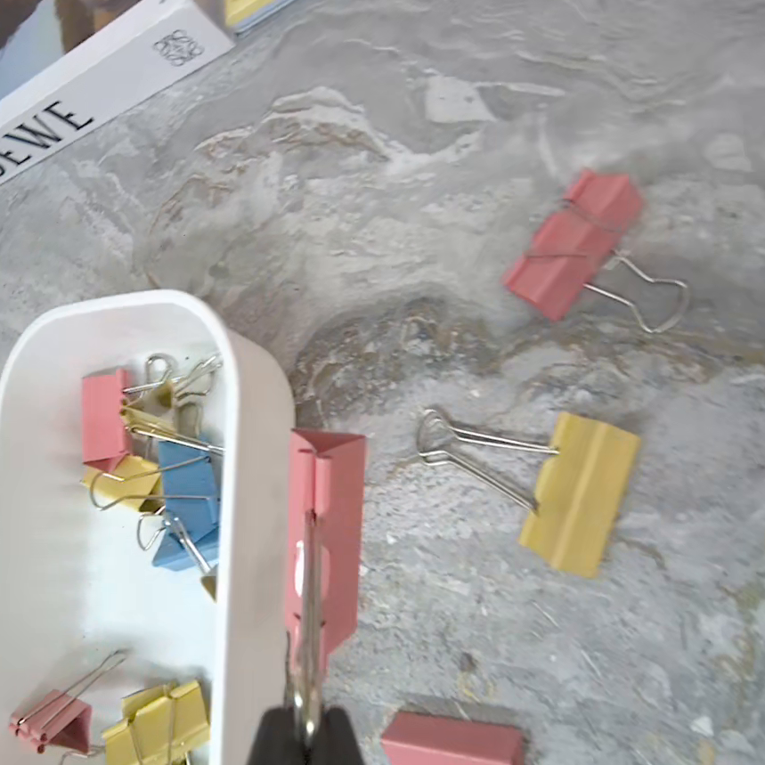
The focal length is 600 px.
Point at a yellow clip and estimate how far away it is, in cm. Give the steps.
Location: (584, 477)
Edges: (553, 566), (603, 422)
Span in pixels = sqrt((603 - 553)^2 + (566 - 422)^2) = 152 px
Real span ≈ 5.0 cm
Distance = focal length * real span / span in pixels = 600 * 5.0 / 152 = 19.7 cm
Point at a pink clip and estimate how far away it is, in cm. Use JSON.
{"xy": [453, 759], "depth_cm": 22.6}
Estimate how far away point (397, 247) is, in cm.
28.1
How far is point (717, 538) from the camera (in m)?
0.21
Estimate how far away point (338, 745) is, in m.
0.08
